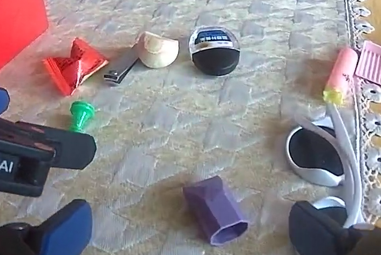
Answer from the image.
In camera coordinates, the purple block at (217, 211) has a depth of 8 inches.
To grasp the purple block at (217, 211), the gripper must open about 1 inch.
